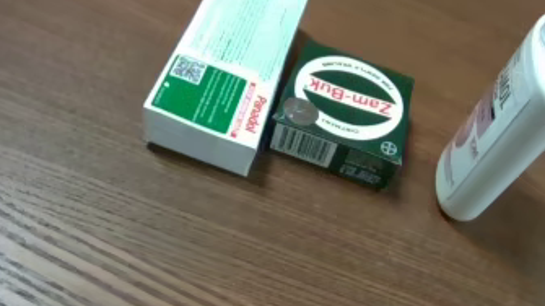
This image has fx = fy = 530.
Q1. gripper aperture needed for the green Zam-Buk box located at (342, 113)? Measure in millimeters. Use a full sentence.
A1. The green Zam-Buk box located at (342, 113) has a width of 62 mm.

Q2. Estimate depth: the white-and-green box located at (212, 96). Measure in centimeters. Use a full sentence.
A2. The distance between the lens and the white-and-green box located at (212, 96) is 23.6 cm.

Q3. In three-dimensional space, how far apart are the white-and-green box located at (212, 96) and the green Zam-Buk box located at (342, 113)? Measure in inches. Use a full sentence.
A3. A string stretched from the white-and-green box located at (212, 96) to the green Zam-Buk box located at (342, 113) would measure 2.4 in.

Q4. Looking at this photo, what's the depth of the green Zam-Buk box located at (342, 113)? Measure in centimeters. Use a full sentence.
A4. The estimated depth of the green Zam-Buk box located at (342, 113) from the camera is 25.6 cm.

